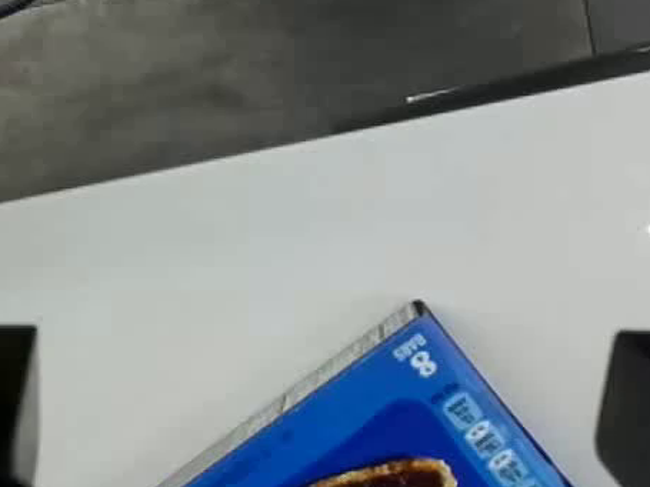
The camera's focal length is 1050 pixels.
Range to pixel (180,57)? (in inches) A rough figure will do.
51
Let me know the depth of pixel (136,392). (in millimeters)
437
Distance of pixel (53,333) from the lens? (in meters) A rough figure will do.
0.44
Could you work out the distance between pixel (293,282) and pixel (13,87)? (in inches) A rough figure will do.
39
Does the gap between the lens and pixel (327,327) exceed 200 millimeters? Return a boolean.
True
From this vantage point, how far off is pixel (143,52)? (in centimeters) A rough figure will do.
131
